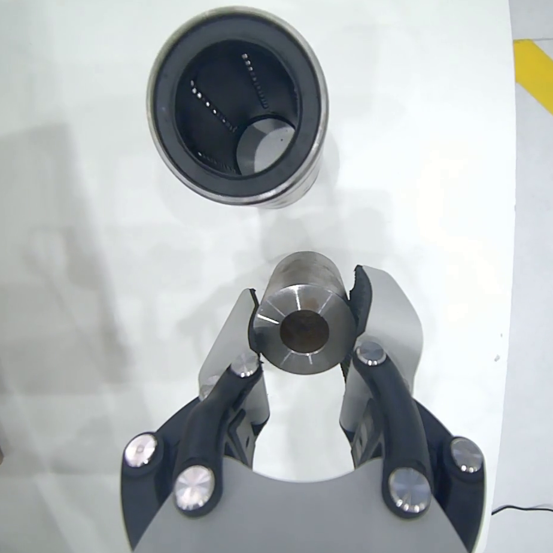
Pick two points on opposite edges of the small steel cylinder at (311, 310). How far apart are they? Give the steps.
Physical size: about 3.3 cm
Endpoints: (253, 329), (346, 300)
Size in the image = sqrt((346 - 253)^2 + (329 - 300)^2) = 97 px
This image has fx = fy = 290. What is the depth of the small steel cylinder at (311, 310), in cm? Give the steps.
Distance from the camera = focal length * physical size / size in the image = 290 * 3.3 / 97 = 9.9 cm
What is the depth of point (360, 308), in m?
0.10
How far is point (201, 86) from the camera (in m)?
0.09
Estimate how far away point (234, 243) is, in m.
0.15
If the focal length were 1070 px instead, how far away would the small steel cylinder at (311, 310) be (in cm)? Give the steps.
Distance from the camera = focal length * physical size / size in the image = 1070 * 3.3 / 97 = 36.4 cm
